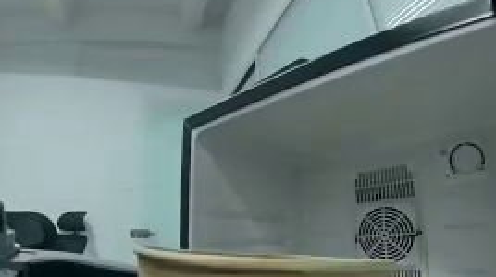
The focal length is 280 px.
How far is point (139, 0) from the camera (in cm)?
259.9
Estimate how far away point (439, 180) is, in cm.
34.4
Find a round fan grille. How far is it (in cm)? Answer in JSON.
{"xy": [385, 233], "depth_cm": 37.2}
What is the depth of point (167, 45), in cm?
286.7
